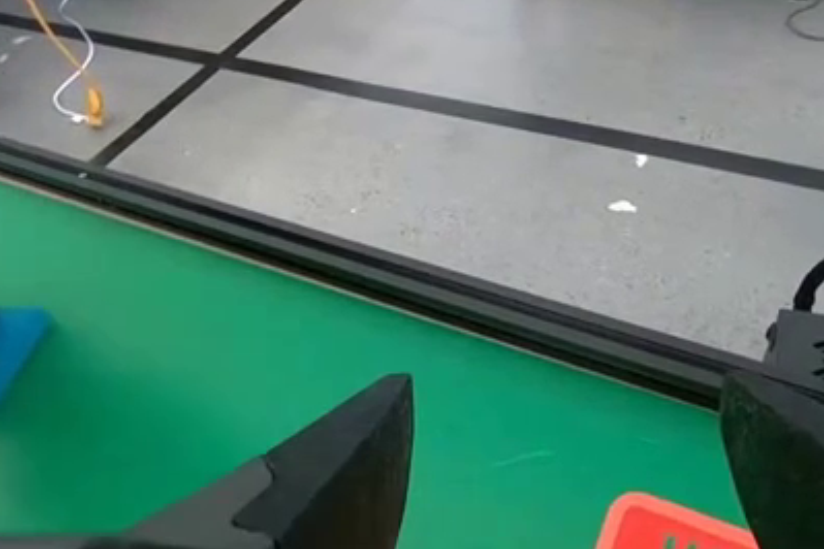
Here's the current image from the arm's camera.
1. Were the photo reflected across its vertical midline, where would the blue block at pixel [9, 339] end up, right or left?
right
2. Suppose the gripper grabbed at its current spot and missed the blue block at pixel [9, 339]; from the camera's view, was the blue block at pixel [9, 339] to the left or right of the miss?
left
